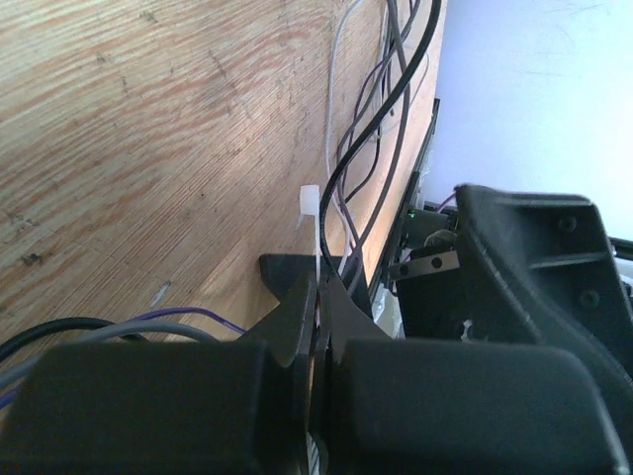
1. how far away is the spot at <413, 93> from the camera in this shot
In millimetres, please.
approximately 467 mm
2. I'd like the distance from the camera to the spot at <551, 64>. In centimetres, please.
approximately 64 cm
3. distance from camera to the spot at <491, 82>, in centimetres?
approximately 70 cm
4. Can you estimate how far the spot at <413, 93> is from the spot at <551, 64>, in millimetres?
approximately 348 mm
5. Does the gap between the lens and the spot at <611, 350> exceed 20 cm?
no
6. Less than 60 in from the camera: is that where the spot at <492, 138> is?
yes
